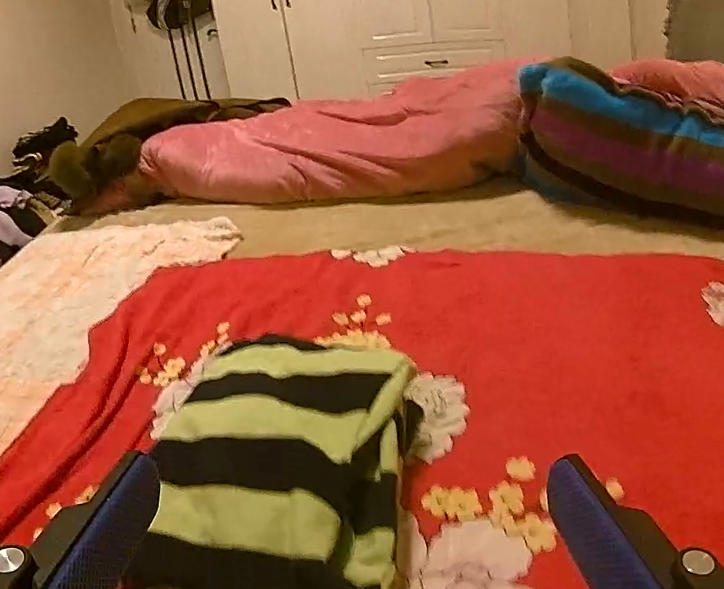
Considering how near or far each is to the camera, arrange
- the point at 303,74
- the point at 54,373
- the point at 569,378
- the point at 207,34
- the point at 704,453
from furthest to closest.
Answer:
the point at 207,34, the point at 303,74, the point at 54,373, the point at 569,378, the point at 704,453

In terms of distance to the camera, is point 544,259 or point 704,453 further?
point 544,259

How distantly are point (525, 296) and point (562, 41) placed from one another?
8.143 feet

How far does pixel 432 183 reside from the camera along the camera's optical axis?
89.5 centimetres

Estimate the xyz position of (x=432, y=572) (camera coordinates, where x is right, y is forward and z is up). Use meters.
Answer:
(0.048, 0.277, -0.182)

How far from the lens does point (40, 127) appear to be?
7.187ft

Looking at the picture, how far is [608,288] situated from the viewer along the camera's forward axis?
0.537m

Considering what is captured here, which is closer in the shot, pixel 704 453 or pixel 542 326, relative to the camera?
pixel 704 453

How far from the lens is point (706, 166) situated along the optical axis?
1.992 feet

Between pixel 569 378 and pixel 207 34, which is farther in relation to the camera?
pixel 207 34

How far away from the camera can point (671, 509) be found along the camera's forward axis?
0.912ft

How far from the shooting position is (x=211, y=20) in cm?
281.5

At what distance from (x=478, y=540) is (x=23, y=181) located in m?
2.471

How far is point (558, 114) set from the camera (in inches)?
27.23

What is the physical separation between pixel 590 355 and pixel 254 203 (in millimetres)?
759

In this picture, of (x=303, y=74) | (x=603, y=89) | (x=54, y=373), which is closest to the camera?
(x=54, y=373)

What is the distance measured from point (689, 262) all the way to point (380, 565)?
57.8 centimetres

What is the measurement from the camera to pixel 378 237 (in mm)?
766

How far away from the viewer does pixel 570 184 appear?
78.2 cm

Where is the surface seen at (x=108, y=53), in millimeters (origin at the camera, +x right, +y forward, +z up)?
(-1794, 2801, 1758)

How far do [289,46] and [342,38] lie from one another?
11.88 inches

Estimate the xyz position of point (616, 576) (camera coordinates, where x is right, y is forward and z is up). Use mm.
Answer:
(49, 71, -53)

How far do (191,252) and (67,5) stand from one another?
9.390 feet
